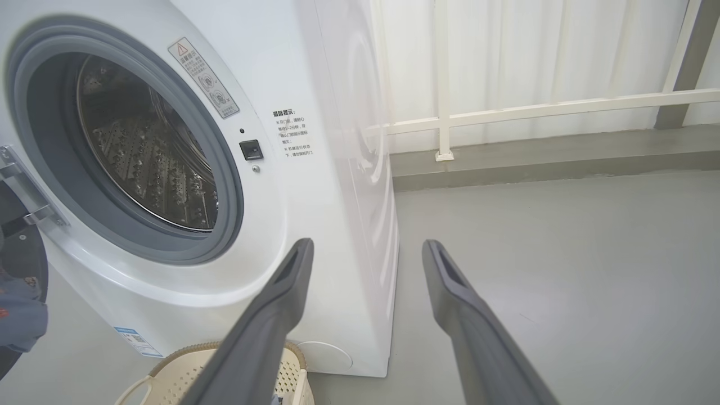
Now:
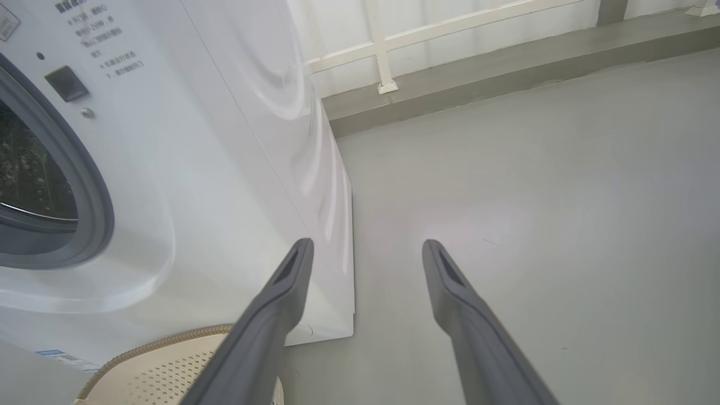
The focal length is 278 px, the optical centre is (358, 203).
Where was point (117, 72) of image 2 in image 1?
[293, 154]
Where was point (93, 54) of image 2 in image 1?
[283, 141]
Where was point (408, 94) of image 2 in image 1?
[463, 165]
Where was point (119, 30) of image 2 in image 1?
[306, 132]
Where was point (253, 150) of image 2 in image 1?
[354, 211]
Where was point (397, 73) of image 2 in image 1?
[455, 144]
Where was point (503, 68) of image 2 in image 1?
[556, 156]
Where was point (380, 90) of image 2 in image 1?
[437, 157]
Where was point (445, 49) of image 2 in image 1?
[502, 130]
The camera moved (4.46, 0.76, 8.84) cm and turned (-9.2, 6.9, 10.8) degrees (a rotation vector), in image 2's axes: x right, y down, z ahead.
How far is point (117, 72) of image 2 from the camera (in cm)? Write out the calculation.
Match in image 1: (293, 154)
Lens distortion: too large to triangulate
Depth ≈ 17.1 cm
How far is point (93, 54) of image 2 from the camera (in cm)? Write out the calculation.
Match in image 1: (283, 141)
Lens distortion: too large to triangulate
Depth ≈ 16.2 cm
